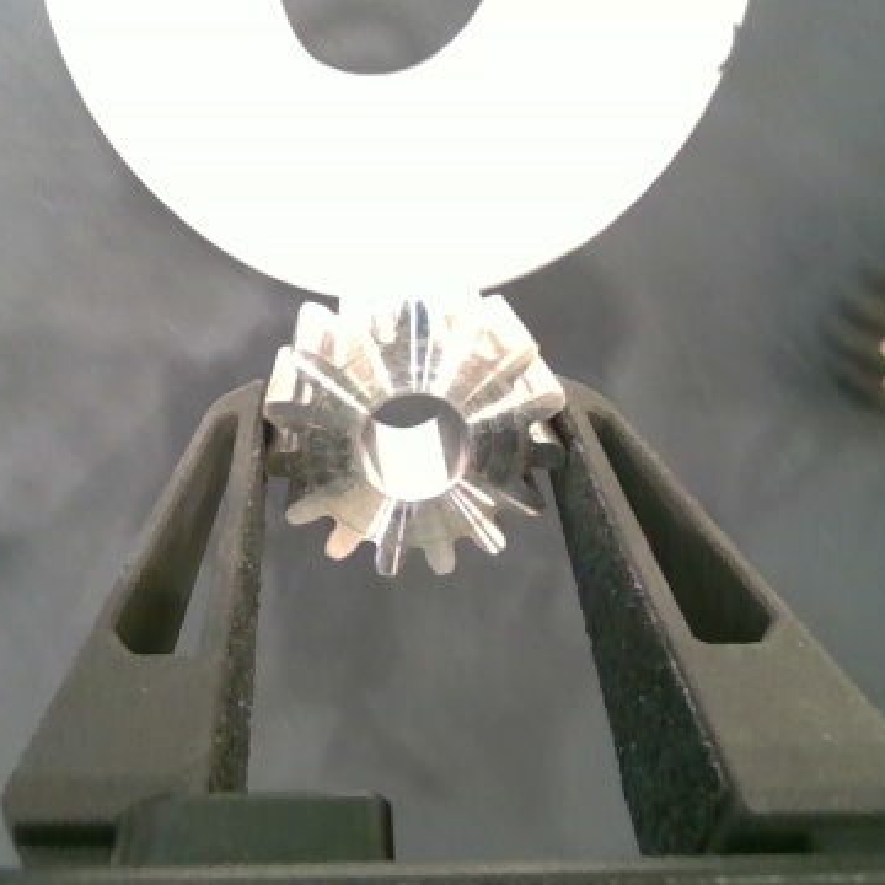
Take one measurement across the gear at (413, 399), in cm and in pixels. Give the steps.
Real span ≈ 3.5 cm
Endpoints: (410, 301), (420, 547)
Span in pixels = √((420 − 410)² + (547 − 301)²) = 246 px
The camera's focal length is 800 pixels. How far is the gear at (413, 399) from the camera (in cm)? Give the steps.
Depth = focal length × real span ÷ span in pixels = 800 × 3.5 ÷ 246 = 11.4 cm
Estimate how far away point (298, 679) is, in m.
0.228
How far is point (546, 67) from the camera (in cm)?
16.1
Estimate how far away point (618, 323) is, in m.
0.185
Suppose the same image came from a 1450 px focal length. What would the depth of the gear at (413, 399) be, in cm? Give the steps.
Depth = focal length × real span ÷ span in pixels = 1450 × 3.5 ÷ 246 = 20.6 cm
